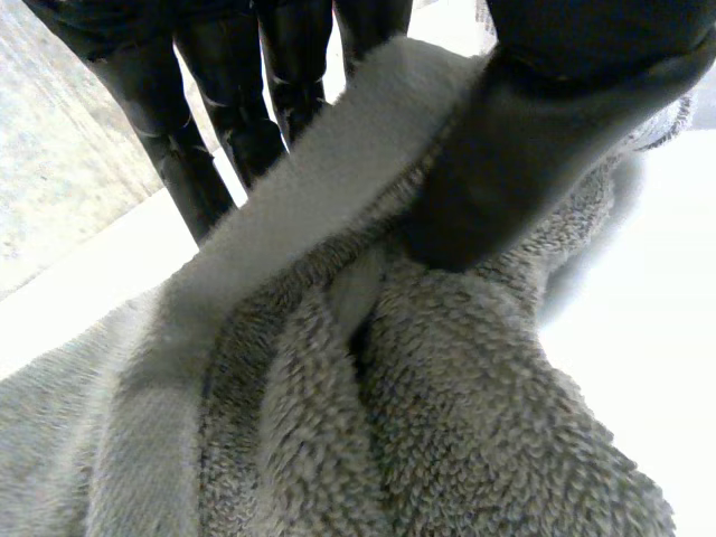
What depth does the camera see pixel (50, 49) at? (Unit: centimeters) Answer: 49.6 centimeters
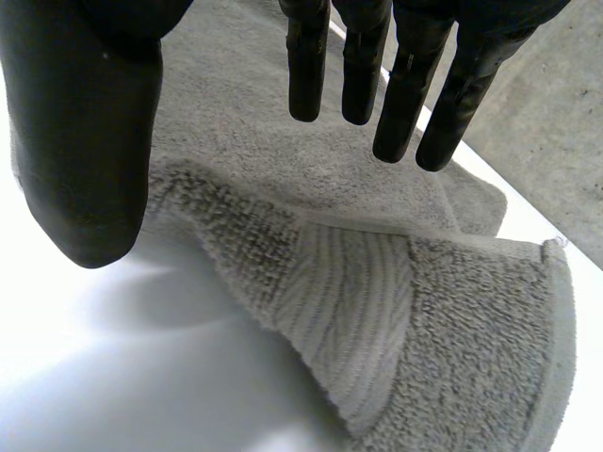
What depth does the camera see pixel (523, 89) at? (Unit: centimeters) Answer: 55.8 centimeters
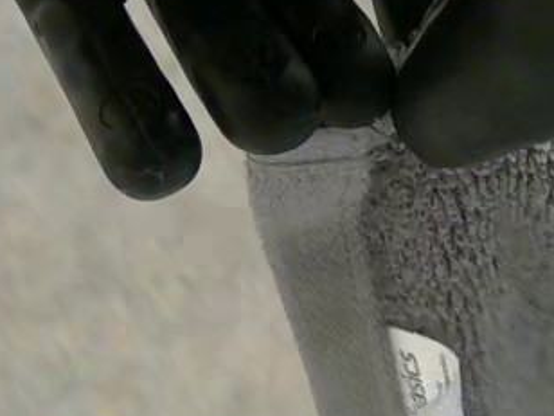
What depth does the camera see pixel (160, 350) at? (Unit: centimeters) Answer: 64.4 centimeters
